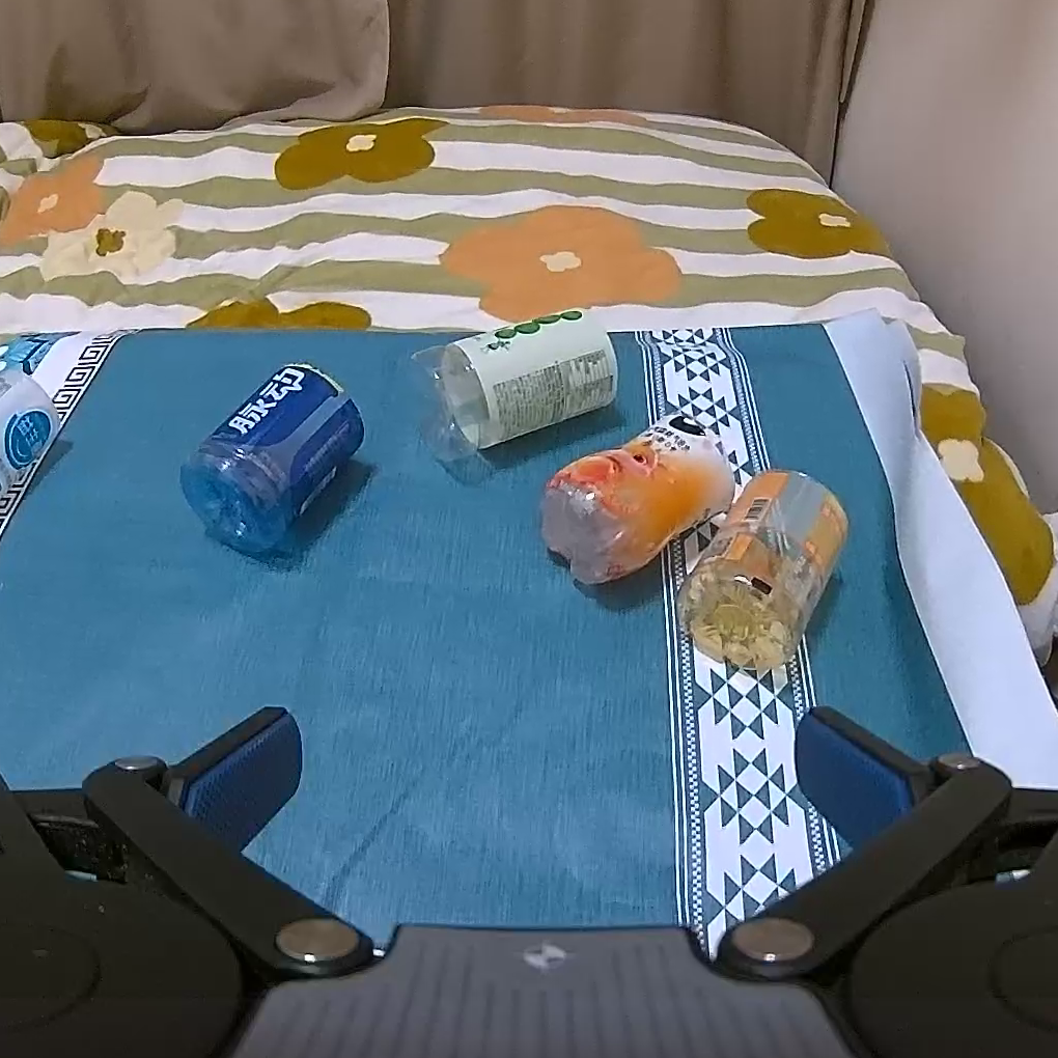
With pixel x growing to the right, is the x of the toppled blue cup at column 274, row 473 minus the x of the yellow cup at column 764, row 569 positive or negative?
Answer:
negative
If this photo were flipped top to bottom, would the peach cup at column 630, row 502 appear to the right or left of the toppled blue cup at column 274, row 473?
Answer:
right
